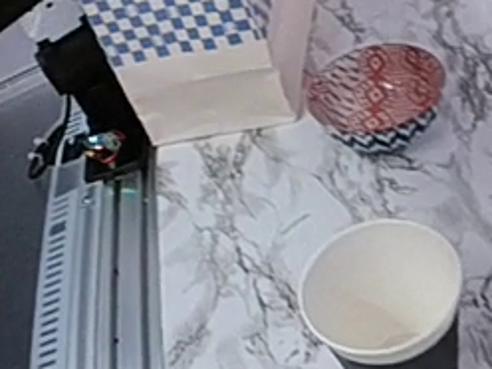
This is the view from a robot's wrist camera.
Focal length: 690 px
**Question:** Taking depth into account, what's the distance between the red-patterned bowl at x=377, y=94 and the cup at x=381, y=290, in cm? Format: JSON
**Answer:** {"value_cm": 29.7}

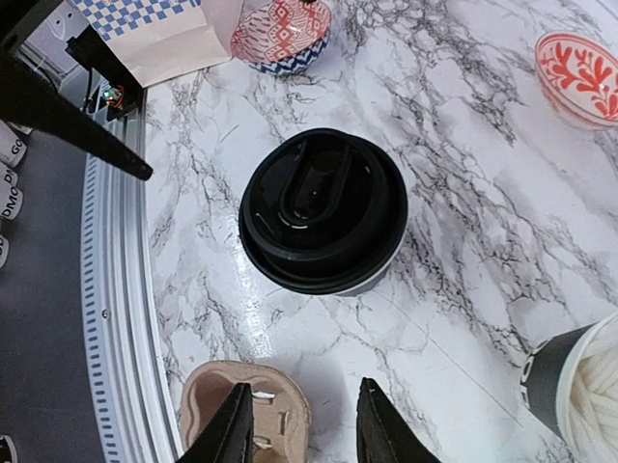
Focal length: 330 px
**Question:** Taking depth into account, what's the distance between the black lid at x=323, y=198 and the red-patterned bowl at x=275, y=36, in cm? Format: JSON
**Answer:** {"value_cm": 31.2}

